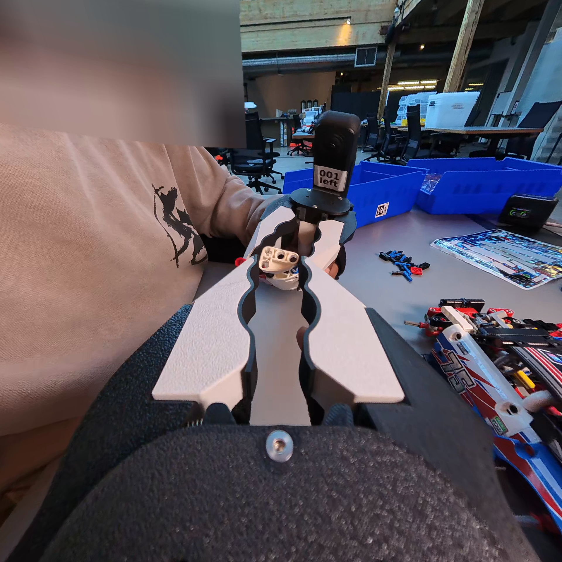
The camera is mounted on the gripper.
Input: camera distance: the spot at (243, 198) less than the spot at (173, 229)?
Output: No.
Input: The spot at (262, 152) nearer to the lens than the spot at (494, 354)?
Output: No.
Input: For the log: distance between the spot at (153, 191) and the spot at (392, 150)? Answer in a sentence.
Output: The estimated distance from the spot at (392, 150) to the spot at (153, 191) is 192.5 inches.
